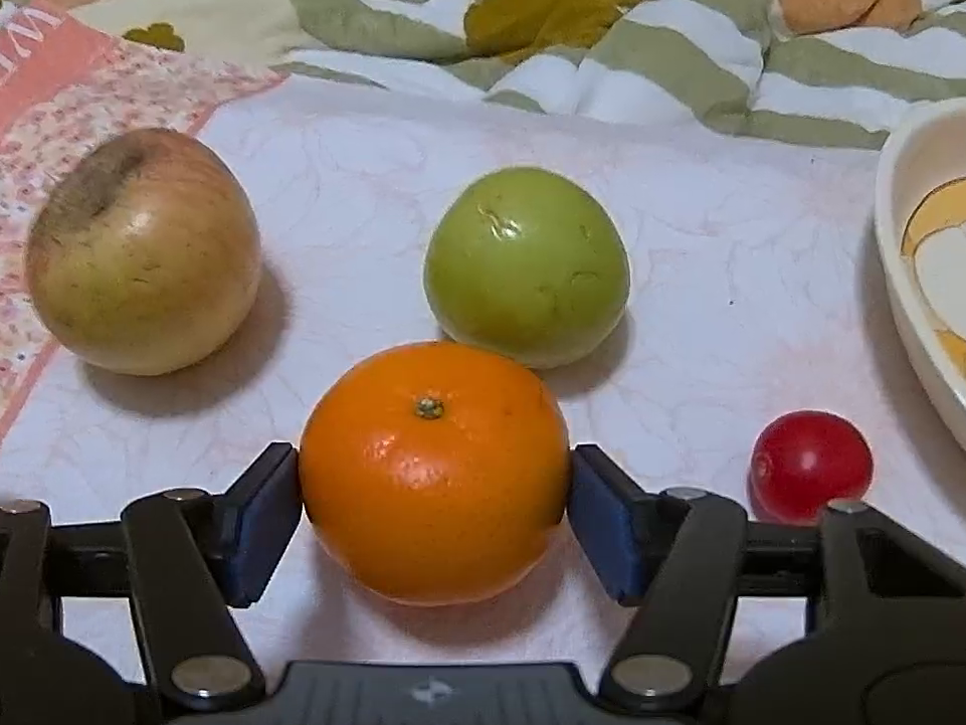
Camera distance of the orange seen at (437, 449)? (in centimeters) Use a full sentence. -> From the viewpoint of this photo, the orange seen at (437, 449) is 12.4 cm away.
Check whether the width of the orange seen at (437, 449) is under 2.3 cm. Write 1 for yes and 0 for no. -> 0
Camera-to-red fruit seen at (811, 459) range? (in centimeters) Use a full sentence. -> The red fruit seen at (811, 459) has a depth from the camera of 16.5 cm.
